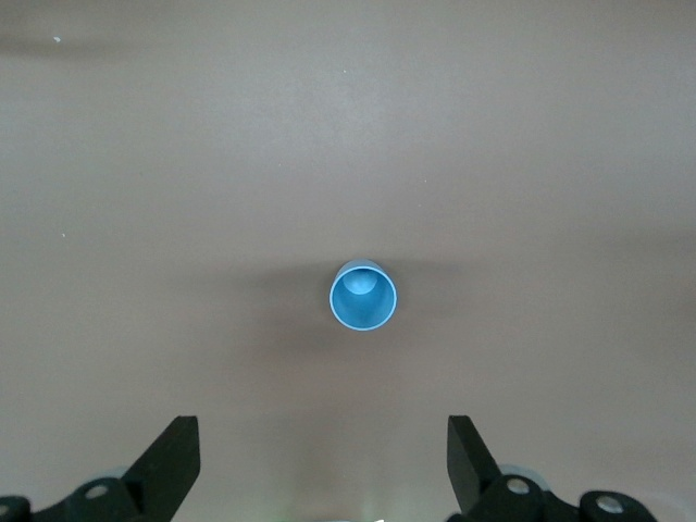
What distance is there between the point at column 170, row 355 and the point at column 26, row 51? Give it in inches. Leave out the unit. -> 16.9
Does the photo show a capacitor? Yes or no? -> no
Locate the blue cup with one point. -> column 363, row 297
Quick check: how far is the point at column 102, row 452 from the point at column 120, row 286? Give it in inches. Leave out the unit. -> 10.8
